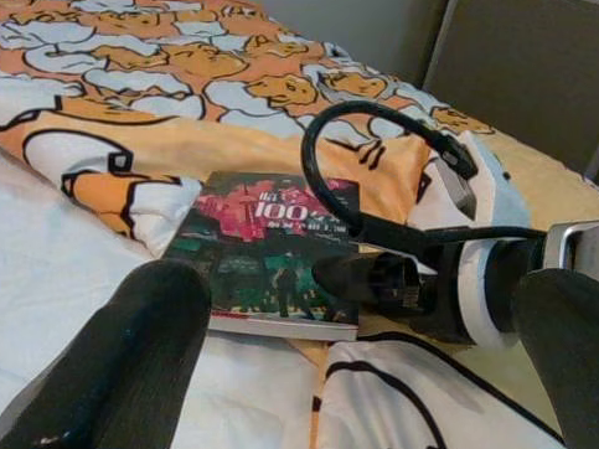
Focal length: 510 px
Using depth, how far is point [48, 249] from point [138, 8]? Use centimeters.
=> It comes to 79.2 centimeters.
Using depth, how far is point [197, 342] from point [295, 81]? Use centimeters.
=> It comes to 73.4 centimeters.
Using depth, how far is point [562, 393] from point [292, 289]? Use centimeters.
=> It comes to 25.4 centimeters.
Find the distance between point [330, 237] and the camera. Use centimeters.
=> It's about 39.1 centimeters away.
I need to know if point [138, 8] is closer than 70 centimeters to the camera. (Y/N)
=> N.
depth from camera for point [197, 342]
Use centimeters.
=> The camera is 9.5 centimeters from point [197, 342].
